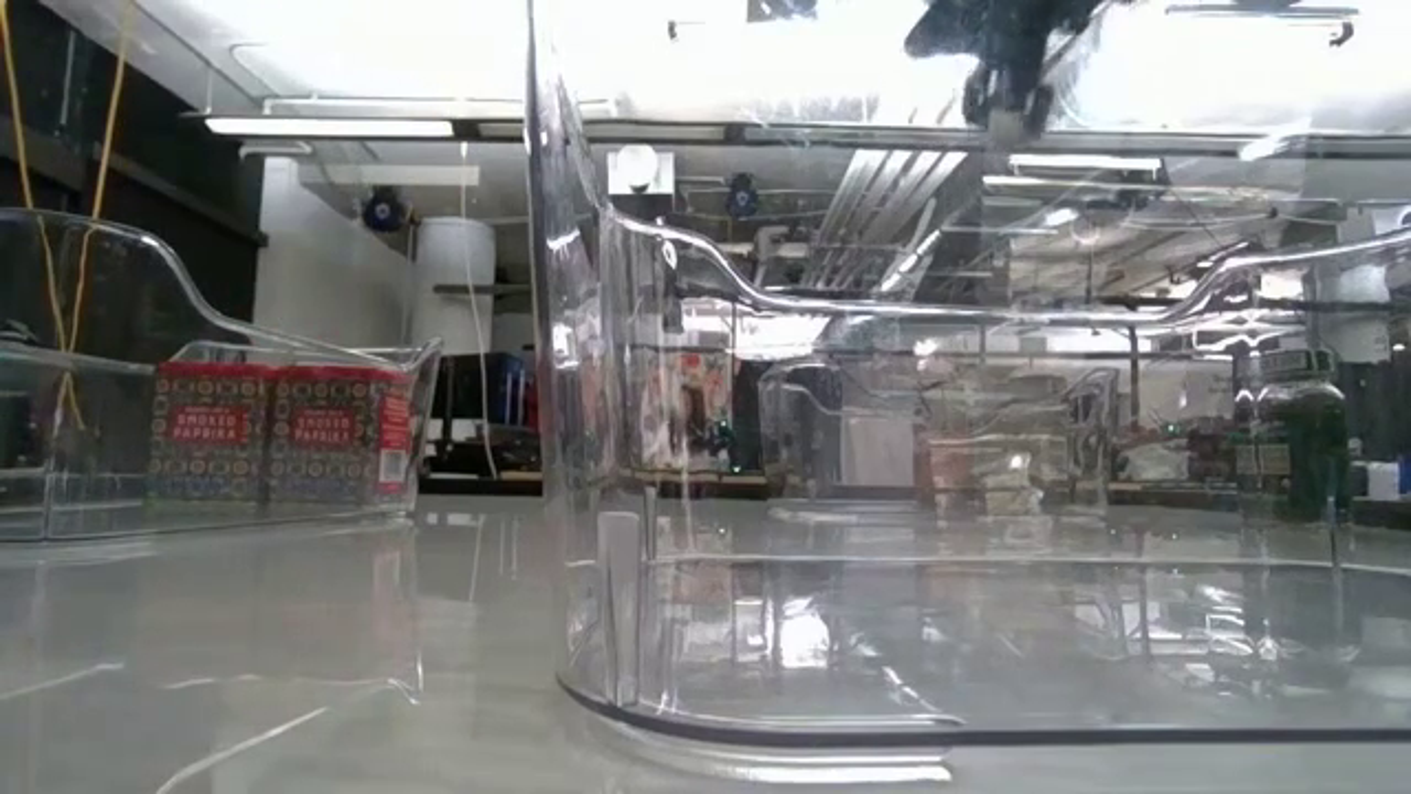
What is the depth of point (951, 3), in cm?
36.1
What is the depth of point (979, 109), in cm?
46.1
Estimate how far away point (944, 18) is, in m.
0.359
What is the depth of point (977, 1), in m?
0.355
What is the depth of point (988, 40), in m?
0.368
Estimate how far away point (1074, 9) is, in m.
0.383
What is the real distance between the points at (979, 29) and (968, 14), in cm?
1.9
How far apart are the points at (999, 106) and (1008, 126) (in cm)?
1.4
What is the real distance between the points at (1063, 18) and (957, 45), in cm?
7.6
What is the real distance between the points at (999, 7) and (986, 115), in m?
0.106
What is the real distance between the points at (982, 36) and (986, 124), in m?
0.095
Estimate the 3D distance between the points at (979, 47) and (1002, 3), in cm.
2.2
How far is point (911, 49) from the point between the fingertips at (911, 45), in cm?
0.2
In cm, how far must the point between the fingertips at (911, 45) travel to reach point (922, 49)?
0.6
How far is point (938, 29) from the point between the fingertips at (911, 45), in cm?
1.4
